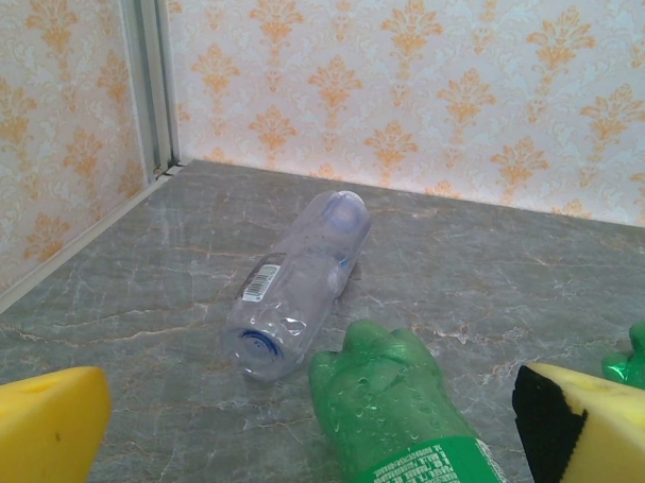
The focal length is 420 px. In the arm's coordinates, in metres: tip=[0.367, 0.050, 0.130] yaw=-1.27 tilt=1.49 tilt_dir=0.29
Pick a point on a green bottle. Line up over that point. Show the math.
Green bottle: at (395, 408)
Going straight down, the gripper lands: below the picture
Error right in the picture ≈ 0.041 m
Error up in the picture ≈ 0.045 m
Picture right, in the arm's axes = (cos(yaw), sin(yaw)) = (cos(-1.27), sin(-1.27)) = (0.296, -0.955)
Picture up, in the arm's axes = (-sin(yaw), cos(yaw)) = (0.955, 0.296)
Move = error right · picture right + error up · picture up = 0.041 · (0.296, -0.955) + 0.045 · (0.955, 0.296) = (0.055, -0.026) m
New position = tip + move = (0.367, 0.050) + (0.055, -0.026) = (0.422, 0.024) m
Distance to move = √(0.055² + (-0.026)²) = 0.061 m
Lined up already (within 0.02 m)? 0.061 ≥ 0.02, so no
